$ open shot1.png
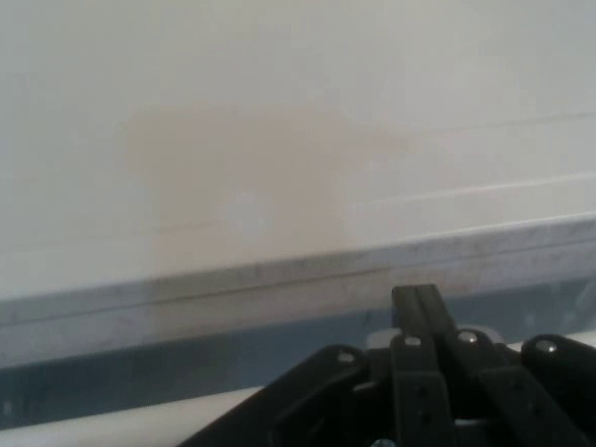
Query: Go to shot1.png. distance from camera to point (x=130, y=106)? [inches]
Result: 10.5 inches.
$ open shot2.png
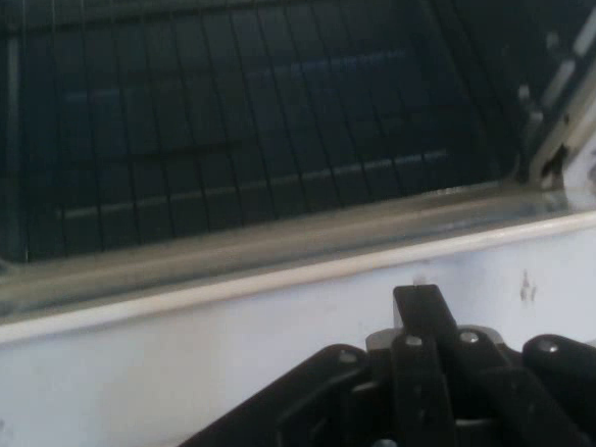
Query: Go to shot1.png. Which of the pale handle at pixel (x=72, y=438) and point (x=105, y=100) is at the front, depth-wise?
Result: The pale handle at pixel (x=72, y=438).
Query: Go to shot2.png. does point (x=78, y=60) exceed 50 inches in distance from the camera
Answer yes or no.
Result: No.
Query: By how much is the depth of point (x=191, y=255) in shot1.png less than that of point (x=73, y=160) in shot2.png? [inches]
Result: 9.6 inches.
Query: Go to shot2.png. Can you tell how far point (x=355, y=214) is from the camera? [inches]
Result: 17.4 inches.
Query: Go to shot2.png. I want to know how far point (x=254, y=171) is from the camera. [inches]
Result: 18.5 inches.
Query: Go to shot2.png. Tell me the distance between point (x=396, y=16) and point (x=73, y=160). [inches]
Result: 11.8 inches.
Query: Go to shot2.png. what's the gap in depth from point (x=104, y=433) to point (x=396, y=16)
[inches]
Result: 6.4 inches.
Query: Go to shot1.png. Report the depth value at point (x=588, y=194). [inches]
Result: 9.8 inches.
